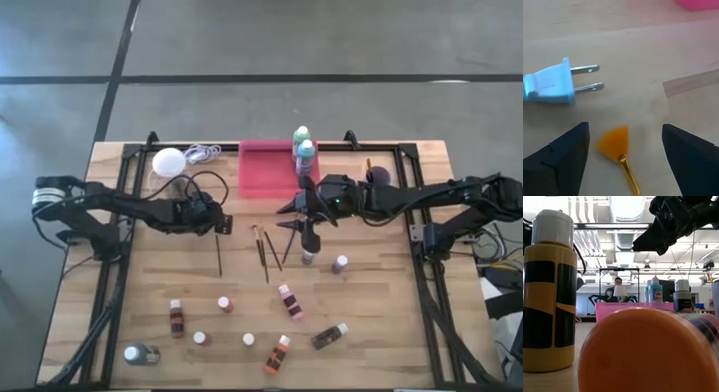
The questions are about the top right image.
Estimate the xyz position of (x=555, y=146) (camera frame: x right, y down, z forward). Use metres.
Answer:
(-0.027, 0.020, 0.072)

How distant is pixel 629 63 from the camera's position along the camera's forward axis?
0.116m

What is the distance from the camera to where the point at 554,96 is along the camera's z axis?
3.25 inches

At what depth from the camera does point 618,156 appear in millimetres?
105

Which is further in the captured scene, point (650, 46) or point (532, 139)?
point (650, 46)

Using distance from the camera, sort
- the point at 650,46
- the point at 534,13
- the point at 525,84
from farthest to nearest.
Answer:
the point at 650,46, the point at 534,13, the point at 525,84

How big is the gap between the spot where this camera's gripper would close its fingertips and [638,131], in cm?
0.8

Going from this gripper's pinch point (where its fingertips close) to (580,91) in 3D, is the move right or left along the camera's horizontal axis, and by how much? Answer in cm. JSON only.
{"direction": "left", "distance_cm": 2.7}

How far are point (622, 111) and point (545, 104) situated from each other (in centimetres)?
4.6

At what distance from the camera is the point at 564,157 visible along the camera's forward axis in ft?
0.213

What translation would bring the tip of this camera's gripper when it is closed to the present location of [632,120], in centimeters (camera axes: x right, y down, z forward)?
(0.4, -0.6, 0.2)

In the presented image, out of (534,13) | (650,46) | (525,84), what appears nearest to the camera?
(525,84)

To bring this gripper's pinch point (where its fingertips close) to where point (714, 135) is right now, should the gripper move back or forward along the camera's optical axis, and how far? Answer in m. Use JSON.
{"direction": "forward", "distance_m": 0.020}

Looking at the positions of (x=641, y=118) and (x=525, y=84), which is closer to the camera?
(x=525, y=84)

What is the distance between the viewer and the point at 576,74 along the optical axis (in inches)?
4.08

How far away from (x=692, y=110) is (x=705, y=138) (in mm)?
21

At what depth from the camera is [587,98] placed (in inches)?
4.10

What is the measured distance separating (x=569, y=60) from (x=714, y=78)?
107 mm

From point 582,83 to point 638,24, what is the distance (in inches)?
2.27

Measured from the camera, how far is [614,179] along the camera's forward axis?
10.3 centimetres

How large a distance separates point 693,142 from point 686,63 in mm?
70

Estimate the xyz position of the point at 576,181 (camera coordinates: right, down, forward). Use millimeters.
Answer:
(-21, 39, 81)

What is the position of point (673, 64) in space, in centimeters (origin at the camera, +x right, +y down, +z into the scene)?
(3.7, -2.4, 12.7)

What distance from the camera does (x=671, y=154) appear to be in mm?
95

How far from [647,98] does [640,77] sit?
0.048 ft

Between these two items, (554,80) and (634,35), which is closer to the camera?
(554,80)

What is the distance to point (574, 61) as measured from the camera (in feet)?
0.342
